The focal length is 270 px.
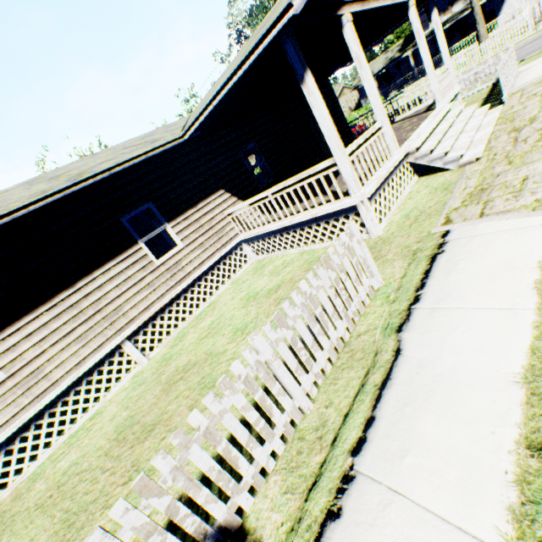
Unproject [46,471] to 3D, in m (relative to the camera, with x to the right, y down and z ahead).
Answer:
(-4.69, 4.18, 5.66)

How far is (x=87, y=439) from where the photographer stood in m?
5.84

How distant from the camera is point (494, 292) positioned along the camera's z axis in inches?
129

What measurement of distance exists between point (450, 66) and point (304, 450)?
1493cm

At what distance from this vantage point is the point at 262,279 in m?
8.16

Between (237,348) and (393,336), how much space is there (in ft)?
10.4

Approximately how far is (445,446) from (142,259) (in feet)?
25.2

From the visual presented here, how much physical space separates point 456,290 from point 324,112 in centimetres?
411

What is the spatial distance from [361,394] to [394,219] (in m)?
4.90

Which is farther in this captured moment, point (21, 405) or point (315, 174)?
point (315, 174)

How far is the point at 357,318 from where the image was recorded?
422 cm

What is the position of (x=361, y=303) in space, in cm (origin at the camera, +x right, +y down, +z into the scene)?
(144, 52, 431)

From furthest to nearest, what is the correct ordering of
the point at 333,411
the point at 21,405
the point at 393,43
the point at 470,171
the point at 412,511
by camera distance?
the point at 393,43 > the point at 470,171 > the point at 21,405 > the point at 333,411 > the point at 412,511

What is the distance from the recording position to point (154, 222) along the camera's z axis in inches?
532

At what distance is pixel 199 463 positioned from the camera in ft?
8.12

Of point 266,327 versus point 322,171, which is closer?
point 266,327

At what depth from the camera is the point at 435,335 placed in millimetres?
3225

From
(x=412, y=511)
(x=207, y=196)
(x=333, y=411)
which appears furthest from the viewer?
(x=207, y=196)

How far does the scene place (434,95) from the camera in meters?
10.0

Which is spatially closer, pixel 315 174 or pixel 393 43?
pixel 315 174

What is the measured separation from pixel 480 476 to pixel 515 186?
16.9 ft

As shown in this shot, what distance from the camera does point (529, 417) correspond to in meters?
2.15

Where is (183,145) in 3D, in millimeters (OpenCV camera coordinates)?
(-2767, -3970, 8555)
